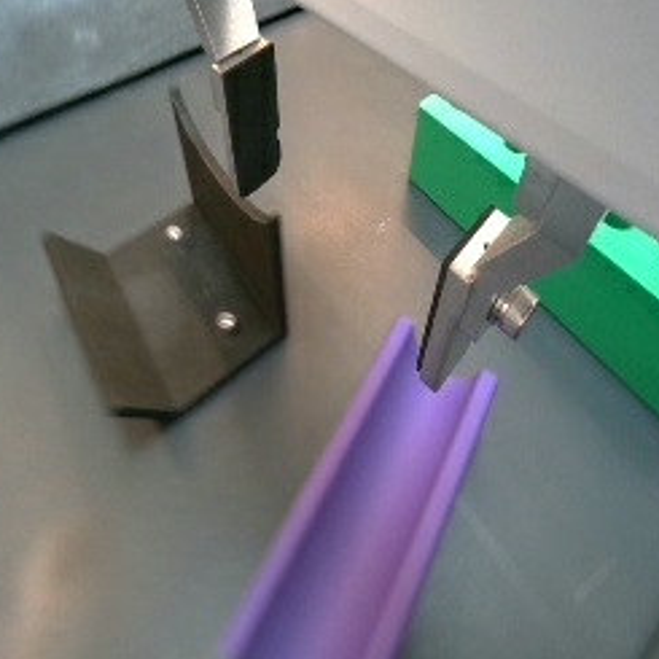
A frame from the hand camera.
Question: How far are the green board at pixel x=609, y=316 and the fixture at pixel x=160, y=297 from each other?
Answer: Approximately 0.277 meters.

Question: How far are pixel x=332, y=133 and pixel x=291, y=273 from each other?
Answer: Approximately 0.131 meters.

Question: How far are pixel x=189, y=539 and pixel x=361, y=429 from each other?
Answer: Approximately 0.097 meters.

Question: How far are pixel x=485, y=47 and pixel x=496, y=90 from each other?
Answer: Approximately 0.005 meters.

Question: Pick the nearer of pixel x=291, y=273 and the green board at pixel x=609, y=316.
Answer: The green board at pixel x=609, y=316.

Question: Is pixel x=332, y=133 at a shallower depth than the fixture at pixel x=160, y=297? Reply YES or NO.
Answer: NO.

